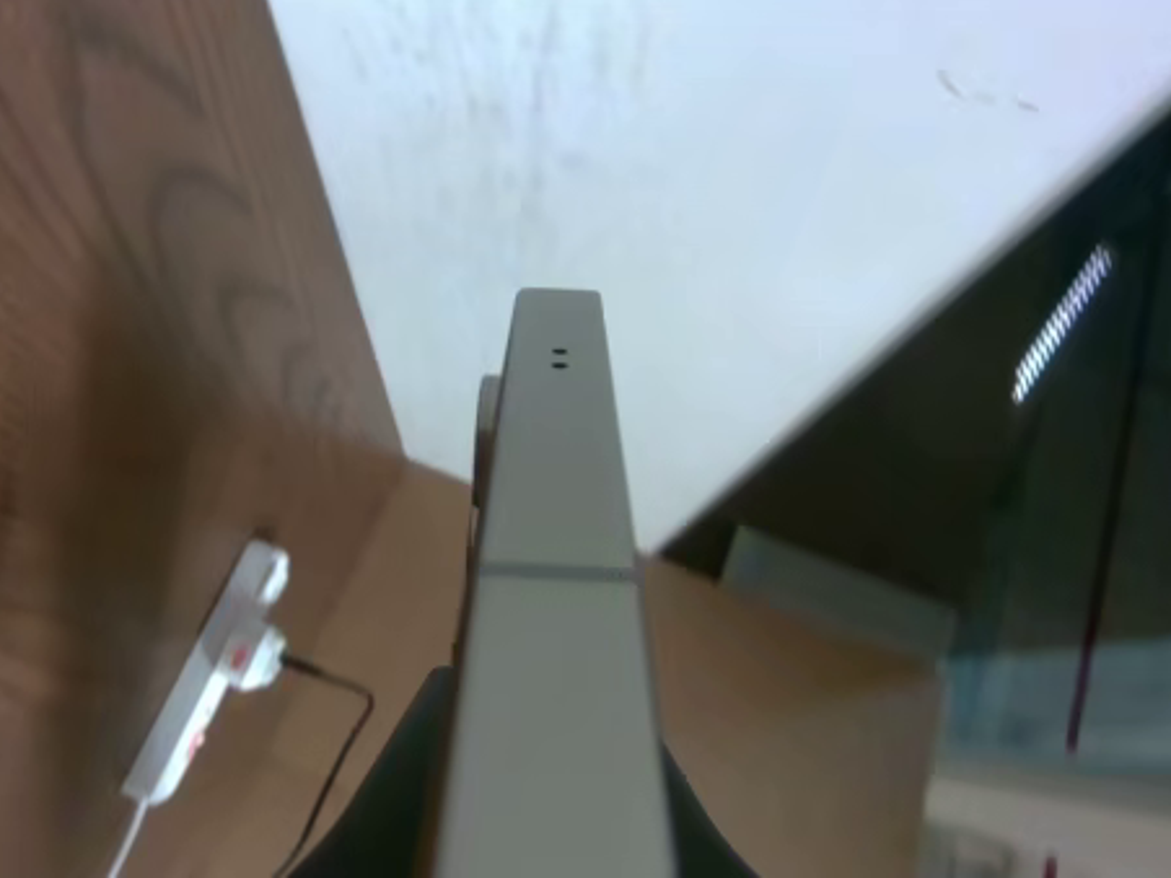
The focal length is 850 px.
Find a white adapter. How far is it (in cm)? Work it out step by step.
Position in the image: (242, 643)
Opposite edges: (162, 801), (287, 560)
Size in the image = √((287 - 162)² + (801 - 560)²) = 271 px
Physical size ≈ 20.7 cm
Distance = focal length · physical size / size in the image = 850 · 20.7 / 271 = 64.9 cm
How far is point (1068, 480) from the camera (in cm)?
294.0
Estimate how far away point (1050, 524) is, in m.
2.996
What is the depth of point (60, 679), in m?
0.469
